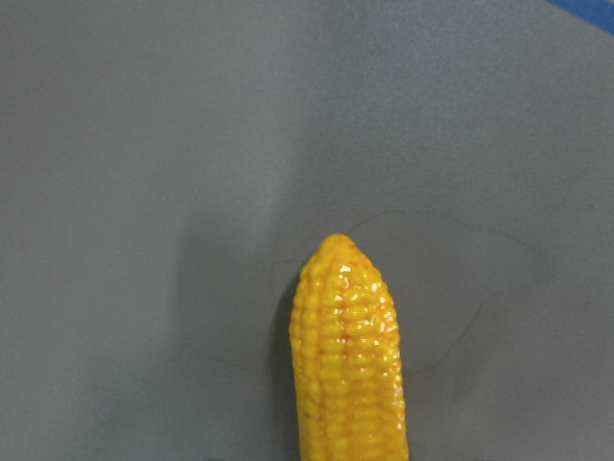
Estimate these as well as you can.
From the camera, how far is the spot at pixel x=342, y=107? approximately 17.1 centimeters
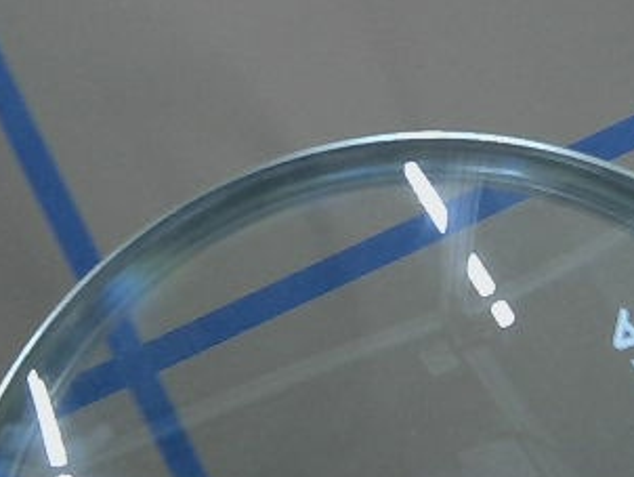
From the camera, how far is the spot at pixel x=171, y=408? approximately 31.1 centimeters
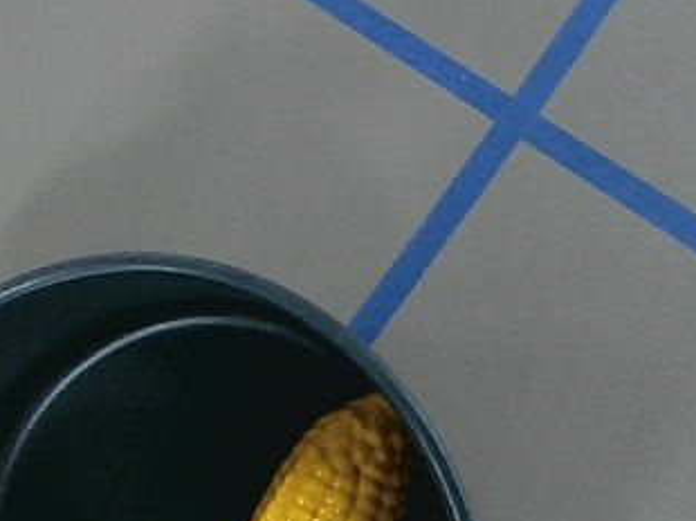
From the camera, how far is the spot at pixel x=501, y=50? approximately 34.4 centimeters
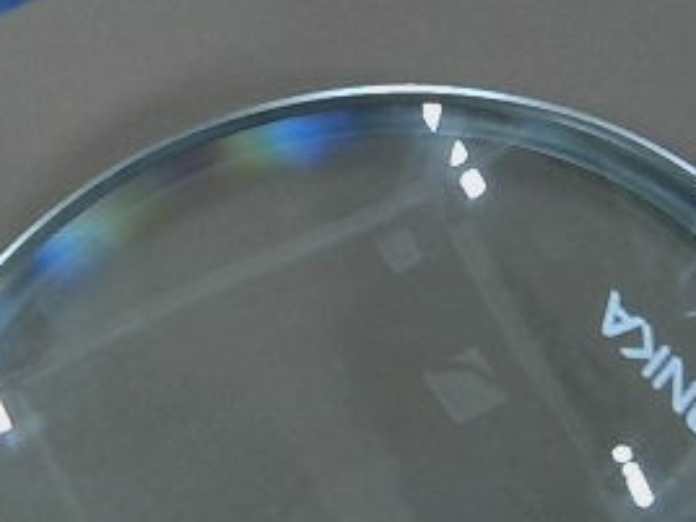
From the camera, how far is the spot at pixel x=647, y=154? approximately 20.1 centimeters
